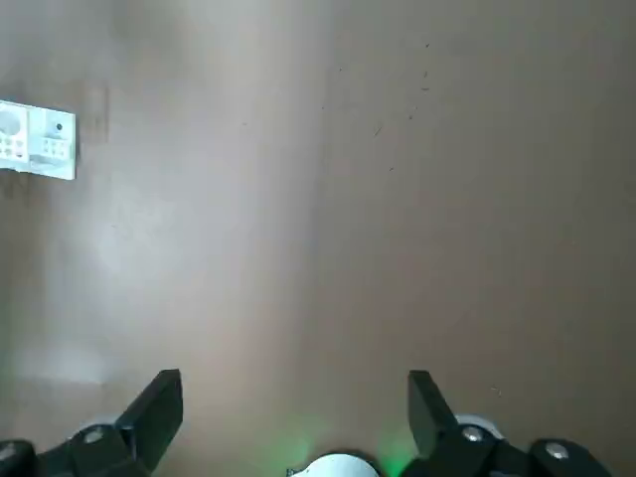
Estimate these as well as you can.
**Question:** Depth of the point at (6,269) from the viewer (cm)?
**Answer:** 62.8 centimetres

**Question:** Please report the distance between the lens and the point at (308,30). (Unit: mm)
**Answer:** 521 millimetres

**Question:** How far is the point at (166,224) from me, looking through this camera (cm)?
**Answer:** 59.5 centimetres

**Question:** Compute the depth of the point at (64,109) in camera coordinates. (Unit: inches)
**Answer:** 22.3 inches

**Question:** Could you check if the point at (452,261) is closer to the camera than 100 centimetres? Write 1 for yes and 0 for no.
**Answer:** 1

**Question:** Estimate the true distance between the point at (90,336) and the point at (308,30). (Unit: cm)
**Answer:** 59.7 centimetres

